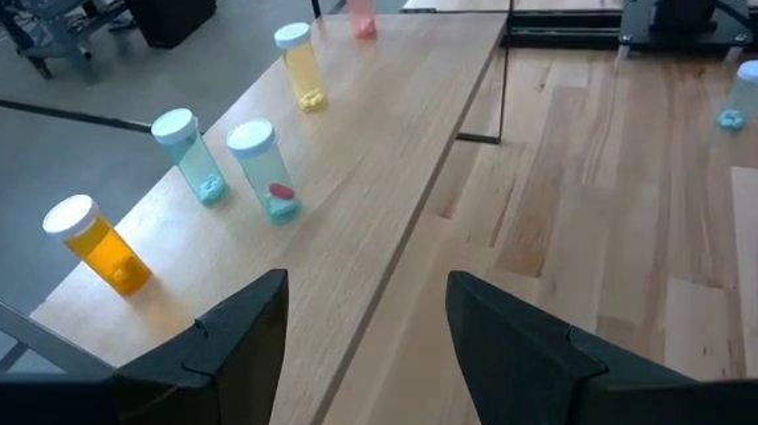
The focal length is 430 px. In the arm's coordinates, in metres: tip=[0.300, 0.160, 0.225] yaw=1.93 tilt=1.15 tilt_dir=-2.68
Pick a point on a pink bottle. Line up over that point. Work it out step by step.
Pink bottle: pixel (362, 32)
Where the gripper would land: below the picture
Offset right in the picture ≈ -0.002 m
Offset up in the picture ≈ 0.348 m
Picture right, in the arm's axes = (cos(yaw), sin(yaw)) = (cos(1.93), sin(1.93)) = (-0.352, 0.936)
Picture up, in the arm's axes = (-sin(yaw), cos(yaw)) = (-0.936, -0.352)
Move = offset right × picture right + offset up × picture up = -0.002 × (-0.352, 0.936) + 0.348 × (-0.936, -0.352) = (-0.325, -0.124) m
New position = tip + move = (0.300, 0.160) + (-0.325, -0.124) = (-0.025, 0.036) m
Length of the move = √((-0.325)² + (-0.124)²) = 0.348 m
Lined up before the move (within 0.02 m)? 0.348 ≥ 0.02, so no
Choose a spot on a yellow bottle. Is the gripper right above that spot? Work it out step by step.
Yellow bottle: pixel (76, 224)
Where the gripper would land: below the picture
Offset right in the picture ≈ -0.150 m
Offset up in the picture ≈ 0.084 m
Picture right, in the arm's axes = (cos(yaw), sin(yaw)) = (cos(1.93), sin(1.93)) = (-0.352, 0.936)
Picture up, in the arm's axes = (-sin(yaw), cos(yaw)) = (-0.936, -0.352)
Move = offset right × picture right + offset up × picture up = -0.150 × (-0.352, 0.936) + 0.084 × (-0.936, -0.352) = (-0.026, -0.170) m
New position = tip + move = (0.300, 0.160) + (-0.026, -0.170) = (0.274, -0.010) m
Length of the move = √((-0.026)² + (-0.170)²) = 0.172 m
Lined up (within 0.02 m)? 0.172 ≥ 0.02, so no
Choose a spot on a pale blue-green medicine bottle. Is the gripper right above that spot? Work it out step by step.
Pale blue-green medicine bottle: pixel (176, 133)
Where the gripper would land: below the picture
Offset right in the picture ≈ -0.113 m
Offset up in the picture ≈ 0.150 m
Picture right, in the arm's axes = (cos(yaw), sin(yaw)) = (cos(1.93), sin(1.93)) = (-0.352, 0.936)
Picture up, in the arm's axes = (-sin(yaw), cos(yaw)) = (-0.936, -0.352)
Move = offset right × picture right + offset up × picture up = -0.113 × (-0.352, 0.936) + 0.150 × (-0.936, -0.352) = (-0.101, -0.159) m
New position = tip + move = (0.300, 0.160) + (-0.101, -0.159) = (0.199, 0.001) m
Length of the move = √((-0.101)² + (-0.159)²) = 0.188 m
Lined up (within 0.02 m)? 0.188 ≥ 0.02, so no
